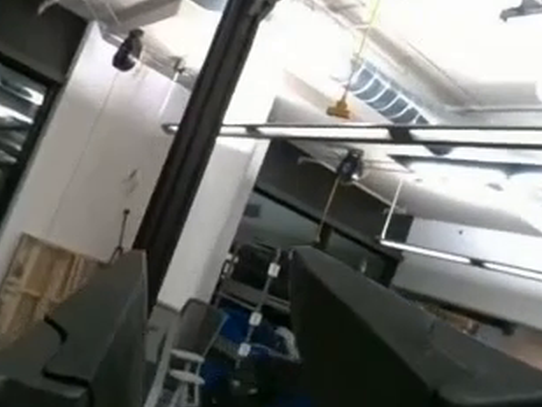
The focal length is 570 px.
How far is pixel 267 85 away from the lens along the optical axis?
412.5 cm

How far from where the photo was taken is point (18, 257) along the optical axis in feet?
14.88

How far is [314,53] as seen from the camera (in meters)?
3.50

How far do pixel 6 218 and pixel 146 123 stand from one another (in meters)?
1.47

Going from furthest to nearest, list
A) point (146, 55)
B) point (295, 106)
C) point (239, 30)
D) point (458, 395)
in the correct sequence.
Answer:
point (146, 55), point (295, 106), point (239, 30), point (458, 395)

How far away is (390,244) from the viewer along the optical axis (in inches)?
240.42

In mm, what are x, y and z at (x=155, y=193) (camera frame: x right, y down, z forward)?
(-125, -10, 596)

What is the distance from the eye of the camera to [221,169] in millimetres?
4578

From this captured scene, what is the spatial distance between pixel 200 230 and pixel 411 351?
4427 mm

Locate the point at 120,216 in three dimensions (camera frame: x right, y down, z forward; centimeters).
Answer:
(-133.4, 11.7, 487.1)

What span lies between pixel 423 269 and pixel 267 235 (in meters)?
1.67

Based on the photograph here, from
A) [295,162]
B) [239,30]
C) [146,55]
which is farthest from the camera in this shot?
[295,162]

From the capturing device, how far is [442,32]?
10.699 ft

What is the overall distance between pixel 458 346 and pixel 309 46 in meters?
3.52

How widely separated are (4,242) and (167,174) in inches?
174.79

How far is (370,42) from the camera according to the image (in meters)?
3.55

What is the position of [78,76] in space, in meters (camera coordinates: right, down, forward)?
(-1.662, -1.096, 4.657)

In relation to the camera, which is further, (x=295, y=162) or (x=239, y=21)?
(x=295, y=162)

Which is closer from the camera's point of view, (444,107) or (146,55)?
(444,107)

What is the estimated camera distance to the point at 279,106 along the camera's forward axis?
4.20 m

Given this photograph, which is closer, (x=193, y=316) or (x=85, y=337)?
(x=85, y=337)

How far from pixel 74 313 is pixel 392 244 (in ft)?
20.25

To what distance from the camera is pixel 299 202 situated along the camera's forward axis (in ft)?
18.73
